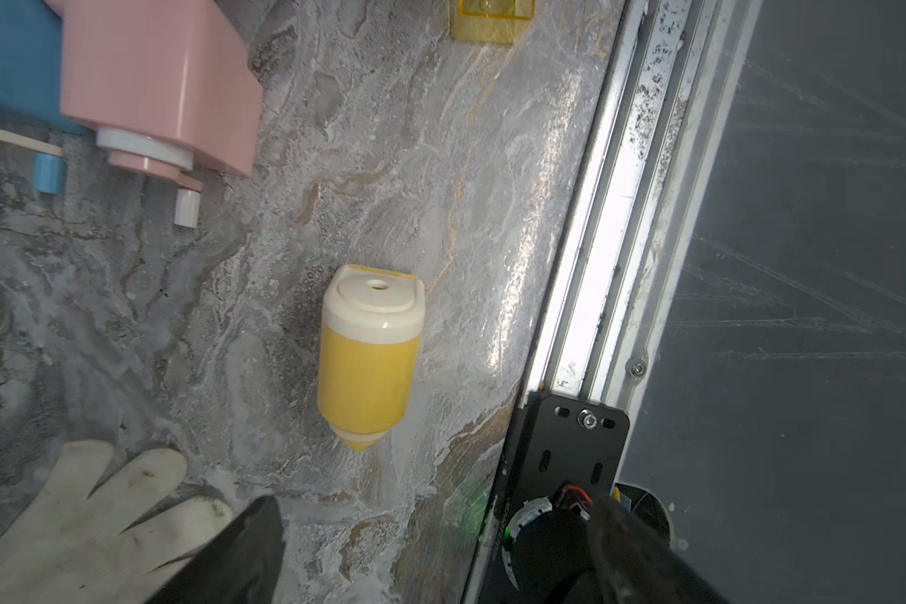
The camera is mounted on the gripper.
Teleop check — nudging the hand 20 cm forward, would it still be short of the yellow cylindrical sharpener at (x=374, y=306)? no
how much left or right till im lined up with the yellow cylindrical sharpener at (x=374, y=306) left by 2.7 cm
